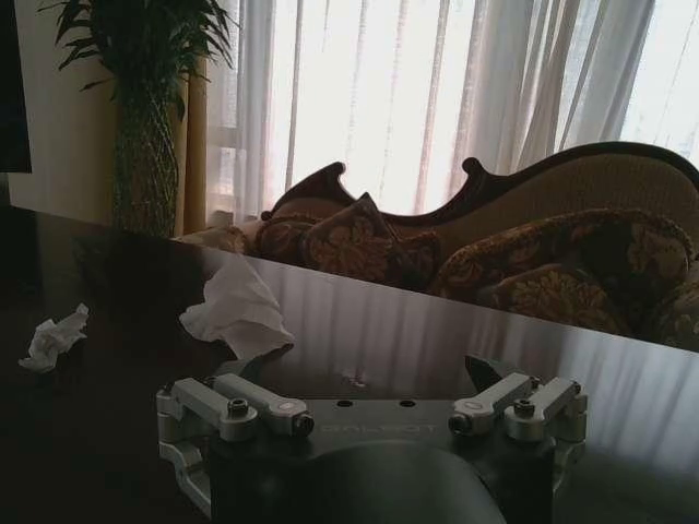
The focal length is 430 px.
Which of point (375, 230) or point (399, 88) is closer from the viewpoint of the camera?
point (375, 230)

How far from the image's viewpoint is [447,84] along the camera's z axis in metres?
2.122

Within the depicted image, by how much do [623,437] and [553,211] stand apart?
134.3 cm

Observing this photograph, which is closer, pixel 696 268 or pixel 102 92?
pixel 696 268

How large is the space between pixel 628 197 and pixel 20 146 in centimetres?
256.9

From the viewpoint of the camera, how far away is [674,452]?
25.5cm

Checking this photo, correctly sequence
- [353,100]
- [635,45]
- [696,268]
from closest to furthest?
1. [696,268]
2. [635,45]
3. [353,100]

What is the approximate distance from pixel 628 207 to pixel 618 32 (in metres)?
1.001

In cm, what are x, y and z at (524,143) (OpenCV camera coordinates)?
(87.1, -58.3, 204.7)

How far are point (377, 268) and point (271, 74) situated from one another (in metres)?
1.610

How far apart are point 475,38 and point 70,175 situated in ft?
7.738

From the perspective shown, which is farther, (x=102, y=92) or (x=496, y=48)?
(x=102, y=92)

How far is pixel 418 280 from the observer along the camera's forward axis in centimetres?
147.3

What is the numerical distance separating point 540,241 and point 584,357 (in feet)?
3.447

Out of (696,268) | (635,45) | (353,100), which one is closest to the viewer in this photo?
(696,268)

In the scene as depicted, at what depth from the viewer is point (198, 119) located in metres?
2.586

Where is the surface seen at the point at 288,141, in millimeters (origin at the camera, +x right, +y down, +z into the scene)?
(-323, -719, 2491)

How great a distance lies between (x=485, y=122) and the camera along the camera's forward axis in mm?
2094

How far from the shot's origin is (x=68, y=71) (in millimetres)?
2337

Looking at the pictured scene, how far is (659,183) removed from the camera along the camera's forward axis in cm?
136.3

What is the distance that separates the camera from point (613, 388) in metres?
0.321

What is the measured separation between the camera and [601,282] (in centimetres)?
123.0

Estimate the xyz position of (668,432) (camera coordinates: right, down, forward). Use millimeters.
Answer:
(211, 110, 274)
